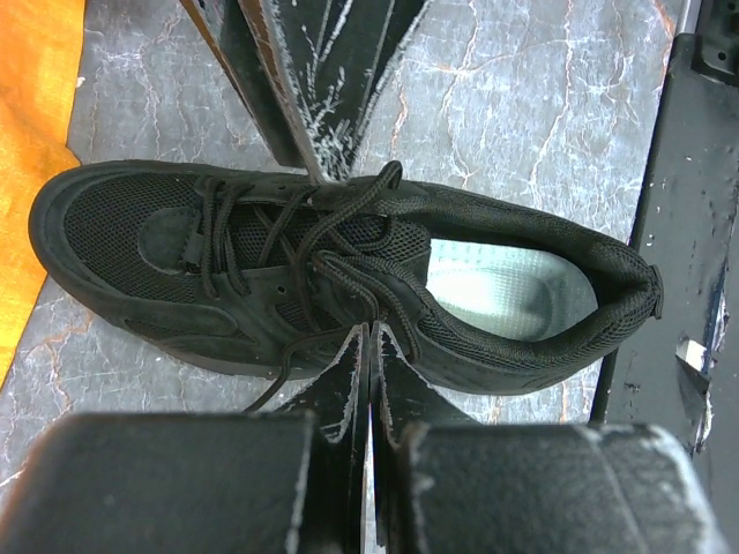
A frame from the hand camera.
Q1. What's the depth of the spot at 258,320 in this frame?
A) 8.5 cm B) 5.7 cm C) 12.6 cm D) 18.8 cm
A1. D

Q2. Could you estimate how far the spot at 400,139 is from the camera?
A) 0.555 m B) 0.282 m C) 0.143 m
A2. B

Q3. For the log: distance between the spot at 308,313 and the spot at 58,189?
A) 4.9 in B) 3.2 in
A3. A

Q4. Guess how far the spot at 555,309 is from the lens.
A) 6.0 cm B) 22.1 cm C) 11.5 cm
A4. B

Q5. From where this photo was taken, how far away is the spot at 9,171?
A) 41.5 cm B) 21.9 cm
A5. B

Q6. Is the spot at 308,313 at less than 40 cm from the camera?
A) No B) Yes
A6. B

